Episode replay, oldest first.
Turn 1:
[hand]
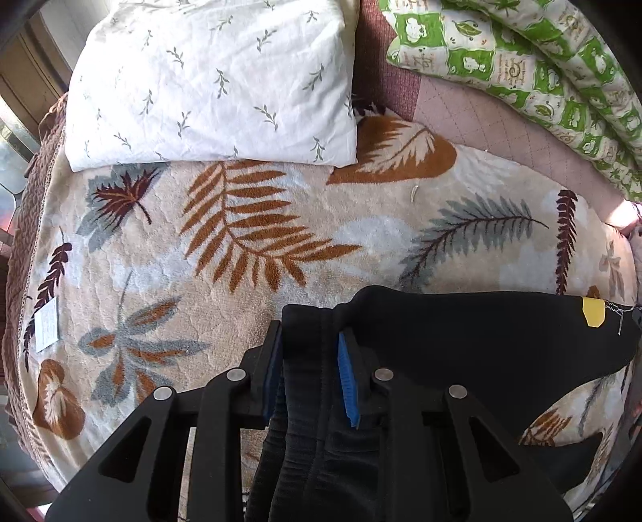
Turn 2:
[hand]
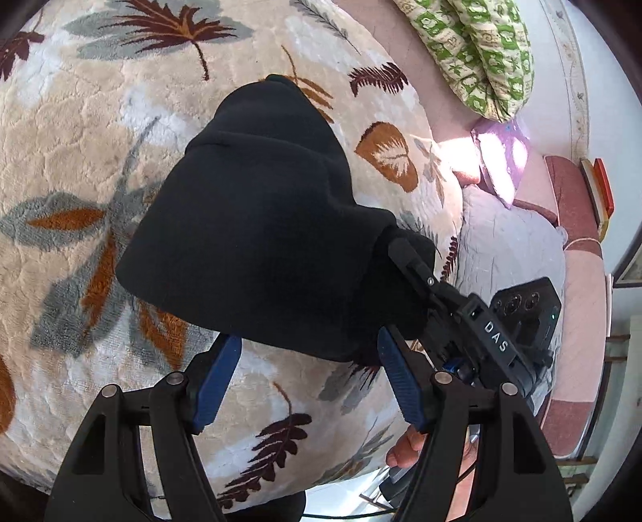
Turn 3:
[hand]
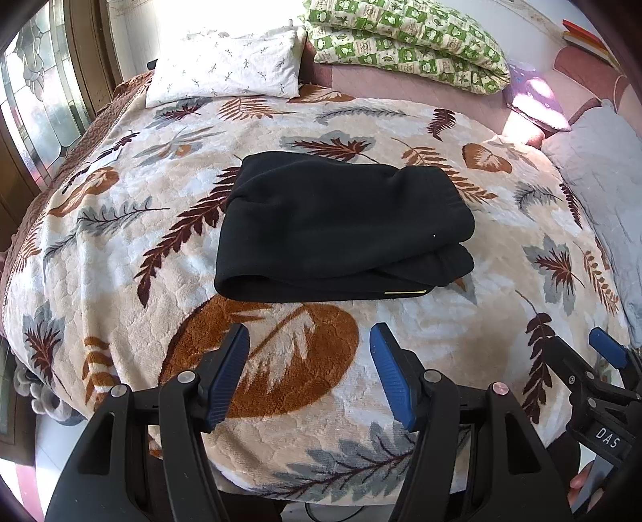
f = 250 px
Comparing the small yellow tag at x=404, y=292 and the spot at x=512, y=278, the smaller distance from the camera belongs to the small yellow tag at x=404, y=292.
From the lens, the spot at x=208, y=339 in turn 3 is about 16.6 cm away.
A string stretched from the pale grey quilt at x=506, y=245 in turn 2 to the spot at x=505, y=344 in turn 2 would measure 52.1 cm.
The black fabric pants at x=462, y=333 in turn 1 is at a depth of 12.5 cm.
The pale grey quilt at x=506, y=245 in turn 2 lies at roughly 46.4 cm from the camera.
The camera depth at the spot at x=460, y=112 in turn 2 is 38.7 cm.
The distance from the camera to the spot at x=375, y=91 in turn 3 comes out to 50.7 cm.
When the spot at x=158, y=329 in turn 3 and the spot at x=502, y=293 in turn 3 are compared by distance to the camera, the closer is the spot at x=158, y=329 in turn 3.
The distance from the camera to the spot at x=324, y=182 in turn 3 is 19.2 cm.
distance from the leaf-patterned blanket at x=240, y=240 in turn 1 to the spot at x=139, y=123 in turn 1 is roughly 16.3 cm
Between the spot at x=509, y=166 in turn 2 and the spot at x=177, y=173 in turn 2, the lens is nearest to the spot at x=177, y=173 in turn 2.
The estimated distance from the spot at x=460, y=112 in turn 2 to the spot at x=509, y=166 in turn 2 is 21.7 cm.
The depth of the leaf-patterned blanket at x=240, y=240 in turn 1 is 21.1 cm.
